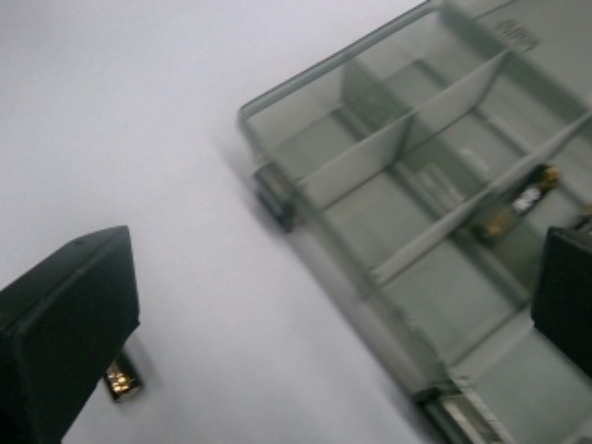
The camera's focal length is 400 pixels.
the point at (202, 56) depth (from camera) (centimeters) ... 25.6
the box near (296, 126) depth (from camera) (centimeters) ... 22.4
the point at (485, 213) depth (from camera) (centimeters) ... 17.7
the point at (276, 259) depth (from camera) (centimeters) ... 20.1
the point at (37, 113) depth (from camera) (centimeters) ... 24.3
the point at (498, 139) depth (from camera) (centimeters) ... 22.1
